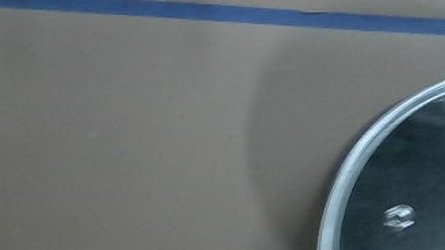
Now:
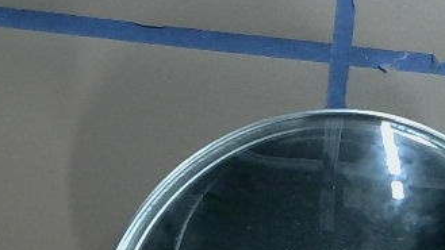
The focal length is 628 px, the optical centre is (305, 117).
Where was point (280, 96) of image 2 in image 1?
[417, 65]
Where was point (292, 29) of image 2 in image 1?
[425, 9]
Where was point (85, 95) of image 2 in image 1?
[257, 71]
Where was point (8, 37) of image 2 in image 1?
[192, 26]
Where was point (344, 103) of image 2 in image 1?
out of view
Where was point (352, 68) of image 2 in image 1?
out of view
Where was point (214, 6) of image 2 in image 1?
out of view
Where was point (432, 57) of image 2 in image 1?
out of view
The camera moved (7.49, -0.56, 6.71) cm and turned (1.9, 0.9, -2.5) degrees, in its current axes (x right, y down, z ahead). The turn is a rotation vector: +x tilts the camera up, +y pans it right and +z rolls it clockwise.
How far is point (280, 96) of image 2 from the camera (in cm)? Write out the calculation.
In image 1: (417, 65)
Lens distortion: small
Corrected for the turn = (417, 65) rotated by (-1.9, -0.9, 2.5) degrees = (408, 91)
Shift in x = 408 - 280 = 128 px
Pixels from centre = 408 - 305 = 103 px
Depth = (focal length * move right - pixels from centre * move ahead) / shift = (628 * 7.49 - 103 * 6.71) / 128 = (4703.72 - 691.13) / 128 = 4012.59 / 128 = 31.3 cm
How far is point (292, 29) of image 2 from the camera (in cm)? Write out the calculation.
In image 1: (425, 9)
Lens distortion: small
Corrected for the turn = (425, 9) rotated by (-1.9, -0.9, 2.5) degrees = (418, 36)
Shift in x = 418 - 292 = 126 px
Pixels from centre = 418 - 305 = 113 px
Depth = (focal length * move right - pixels from centre * move ahead) / shift = (628 * 7.49 - 113 * 6.71) / 126 = (4703.72 - 758.23) / 126 = 3945.49 / 126 = 31.3 cm
